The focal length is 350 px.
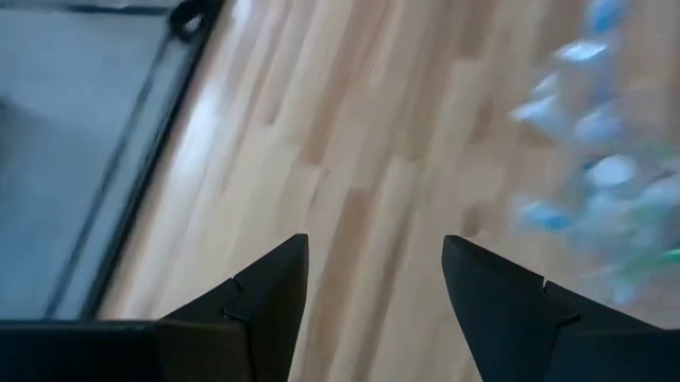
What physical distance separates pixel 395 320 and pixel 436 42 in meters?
0.349

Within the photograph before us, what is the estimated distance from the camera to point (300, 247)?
0.308ft

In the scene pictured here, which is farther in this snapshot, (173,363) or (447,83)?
(447,83)

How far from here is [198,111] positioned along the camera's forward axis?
1.793 ft

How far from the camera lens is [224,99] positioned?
53.6 cm

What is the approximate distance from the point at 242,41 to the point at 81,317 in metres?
0.485

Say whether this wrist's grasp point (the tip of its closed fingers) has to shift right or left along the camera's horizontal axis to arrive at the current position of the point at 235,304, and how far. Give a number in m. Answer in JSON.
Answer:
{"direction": "left", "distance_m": 0.030}

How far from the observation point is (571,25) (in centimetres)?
39.6

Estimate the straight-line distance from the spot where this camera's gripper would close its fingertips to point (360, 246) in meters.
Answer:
0.302

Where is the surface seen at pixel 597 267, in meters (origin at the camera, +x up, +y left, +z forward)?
(-0.071, -0.247, 0.328)

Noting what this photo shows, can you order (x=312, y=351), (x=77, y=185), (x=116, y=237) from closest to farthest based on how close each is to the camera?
(x=312, y=351) < (x=116, y=237) < (x=77, y=185)

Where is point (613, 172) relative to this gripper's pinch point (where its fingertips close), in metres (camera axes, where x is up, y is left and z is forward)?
(0.036, -0.201, 0.155)

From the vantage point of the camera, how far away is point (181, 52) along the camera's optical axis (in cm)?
57.5

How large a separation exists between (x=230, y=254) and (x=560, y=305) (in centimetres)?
44.7

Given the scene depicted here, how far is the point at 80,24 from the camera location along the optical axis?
2.257 metres

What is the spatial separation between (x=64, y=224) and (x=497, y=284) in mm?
2328

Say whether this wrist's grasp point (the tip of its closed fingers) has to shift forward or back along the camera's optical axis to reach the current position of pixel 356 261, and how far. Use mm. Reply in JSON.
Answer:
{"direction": "forward", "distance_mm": 296}

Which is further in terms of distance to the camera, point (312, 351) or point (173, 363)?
point (312, 351)

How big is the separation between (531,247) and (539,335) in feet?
1.091

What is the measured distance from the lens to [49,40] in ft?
7.623

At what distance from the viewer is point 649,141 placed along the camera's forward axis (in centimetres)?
34.1

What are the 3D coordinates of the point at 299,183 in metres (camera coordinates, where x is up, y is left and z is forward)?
(0.015, 0.057, 0.456)

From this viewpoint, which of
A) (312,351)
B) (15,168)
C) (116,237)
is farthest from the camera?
(15,168)

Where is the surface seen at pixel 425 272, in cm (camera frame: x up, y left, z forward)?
(-8.6, -9.2, 37.8)

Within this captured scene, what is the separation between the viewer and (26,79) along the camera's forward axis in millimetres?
2296

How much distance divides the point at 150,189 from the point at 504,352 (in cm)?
57.5

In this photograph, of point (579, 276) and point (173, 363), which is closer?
point (173, 363)
